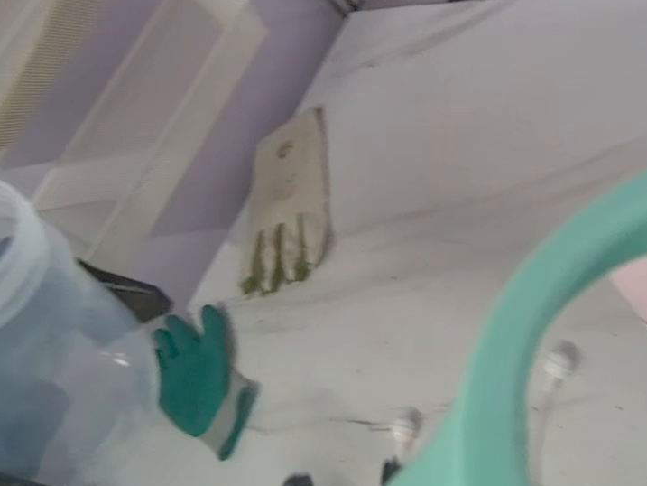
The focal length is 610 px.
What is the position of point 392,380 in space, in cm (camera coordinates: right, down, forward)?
(6.1, 10.7, 54.4)

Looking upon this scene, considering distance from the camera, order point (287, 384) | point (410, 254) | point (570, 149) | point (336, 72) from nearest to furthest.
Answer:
point (570, 149), point (410, 254), point (287, 384), point (336, 72)

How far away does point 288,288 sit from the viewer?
2.308 feet

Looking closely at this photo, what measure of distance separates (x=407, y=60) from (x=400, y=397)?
390mm

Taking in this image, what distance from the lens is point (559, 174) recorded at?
509 mm

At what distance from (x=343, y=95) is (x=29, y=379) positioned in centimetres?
62.8

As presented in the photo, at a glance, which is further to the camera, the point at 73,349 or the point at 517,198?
the point at 517,198

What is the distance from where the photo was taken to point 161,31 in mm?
753

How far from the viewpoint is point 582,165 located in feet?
1.627

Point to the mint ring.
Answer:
[498,380]

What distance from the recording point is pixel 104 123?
2.433ft

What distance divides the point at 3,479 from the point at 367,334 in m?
0.368

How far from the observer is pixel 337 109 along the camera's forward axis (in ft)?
2.619

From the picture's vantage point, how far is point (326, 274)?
2.186 feet

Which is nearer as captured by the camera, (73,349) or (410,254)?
(73,349)

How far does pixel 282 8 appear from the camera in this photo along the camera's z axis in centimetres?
86.4

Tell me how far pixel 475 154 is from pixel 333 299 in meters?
0.201

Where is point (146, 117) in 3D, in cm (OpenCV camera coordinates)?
(-22.3, -15.1, 76.6)
